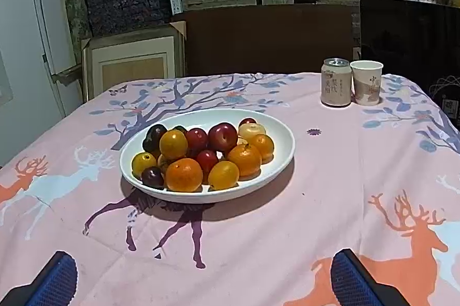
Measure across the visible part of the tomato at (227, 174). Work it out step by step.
True size ≈ 3.9 cm
Edges: (208, 176), (239, 173)
Size in pixels = √((239 − 208)² + (176 − 173)²) = 31 px
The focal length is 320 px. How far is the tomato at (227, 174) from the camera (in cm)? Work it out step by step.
Depth = focal length × true size ÷ size in pixels = 320 × 3.9 ÷ 31 = 40.3 cm
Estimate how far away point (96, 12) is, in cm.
172.3
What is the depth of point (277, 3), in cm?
138.9
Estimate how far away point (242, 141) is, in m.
0.458
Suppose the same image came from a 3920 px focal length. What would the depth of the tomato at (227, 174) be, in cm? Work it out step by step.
Depth = focal length × true size ÷ size in pixels = 3920 × 3.9 ÷ 31 = 493.2 cm
